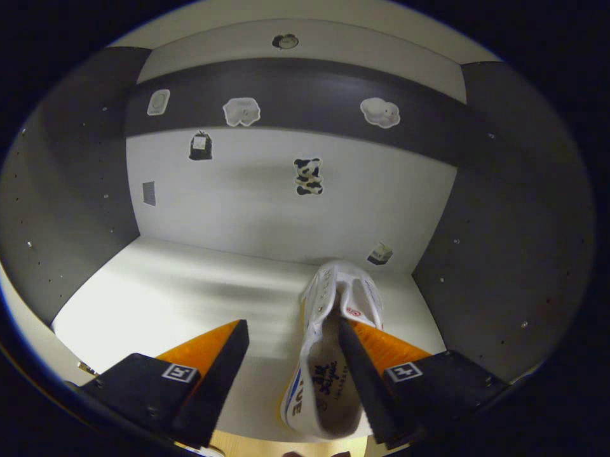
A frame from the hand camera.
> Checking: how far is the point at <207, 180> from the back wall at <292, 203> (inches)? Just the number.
4.7
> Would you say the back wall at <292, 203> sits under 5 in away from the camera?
No
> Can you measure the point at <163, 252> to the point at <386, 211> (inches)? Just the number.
13.2
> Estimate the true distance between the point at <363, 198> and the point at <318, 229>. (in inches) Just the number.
3.0
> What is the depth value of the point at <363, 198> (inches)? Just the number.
9.9
